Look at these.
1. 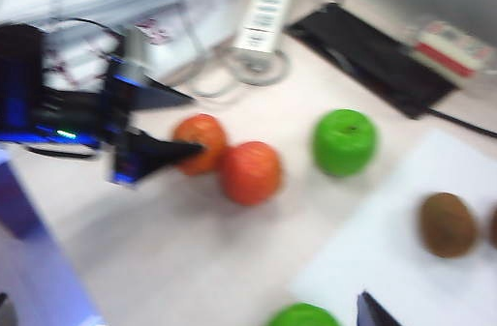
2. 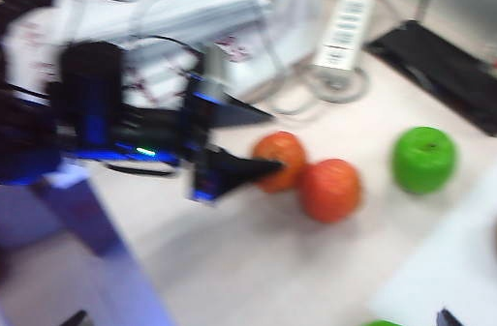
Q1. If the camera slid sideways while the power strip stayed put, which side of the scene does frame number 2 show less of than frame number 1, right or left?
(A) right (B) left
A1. A

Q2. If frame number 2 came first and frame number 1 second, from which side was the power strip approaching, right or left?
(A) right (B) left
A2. A

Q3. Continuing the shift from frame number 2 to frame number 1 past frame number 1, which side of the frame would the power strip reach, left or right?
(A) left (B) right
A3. A

